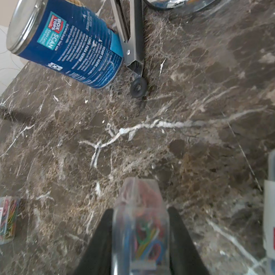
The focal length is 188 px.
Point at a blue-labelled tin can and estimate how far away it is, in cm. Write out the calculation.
Location: (66, 31)
Edges: (52, 69), (82, 6)
Span in pixels = √((82 - 52)² + (69 - 6)²) = 70 px
Actual span ≈ 7.4 cm
Depth = focal length × actual span / span in pixels = 188 × 7.4 / 70 = 19.9 cm
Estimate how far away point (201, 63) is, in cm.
17.7
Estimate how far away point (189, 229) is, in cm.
14.7
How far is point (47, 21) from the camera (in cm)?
17.9
